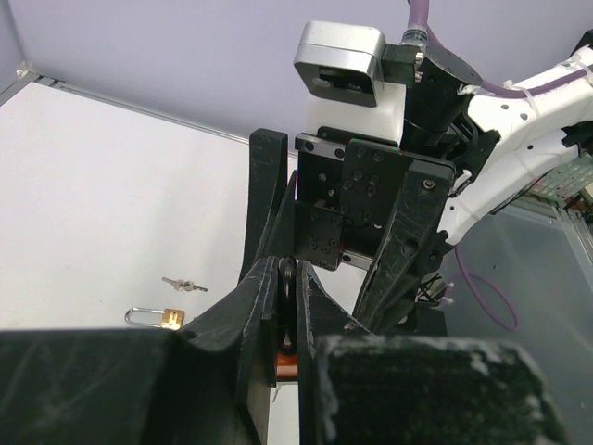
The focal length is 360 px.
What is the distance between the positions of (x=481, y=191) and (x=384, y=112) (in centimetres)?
34.3

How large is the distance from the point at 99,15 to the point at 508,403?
0.825m

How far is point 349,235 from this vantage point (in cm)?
25.1

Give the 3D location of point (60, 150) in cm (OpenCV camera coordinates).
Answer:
(-41.3, -13.0, 61.8)

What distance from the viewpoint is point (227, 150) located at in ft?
2.393

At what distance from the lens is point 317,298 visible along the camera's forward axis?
0.322ft

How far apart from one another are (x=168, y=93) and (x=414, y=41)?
68.4 centimetres

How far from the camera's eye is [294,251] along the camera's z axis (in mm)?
267

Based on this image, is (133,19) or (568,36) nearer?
(568,36)

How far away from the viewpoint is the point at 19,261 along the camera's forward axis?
0.485 meters

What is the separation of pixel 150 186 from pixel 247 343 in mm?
616

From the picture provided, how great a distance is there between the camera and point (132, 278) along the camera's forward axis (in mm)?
515

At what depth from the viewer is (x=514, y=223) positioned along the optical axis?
832 millimetres

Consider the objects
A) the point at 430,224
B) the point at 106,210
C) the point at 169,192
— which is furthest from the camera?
the point at 169,192

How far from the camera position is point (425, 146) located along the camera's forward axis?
0.831 feet

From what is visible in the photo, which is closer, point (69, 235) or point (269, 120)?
point (69, 235)

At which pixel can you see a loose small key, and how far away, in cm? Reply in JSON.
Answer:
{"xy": [185, 284], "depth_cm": 53.1}

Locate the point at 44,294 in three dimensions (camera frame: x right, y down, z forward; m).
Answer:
(-0.335, 0.089, 0.469)
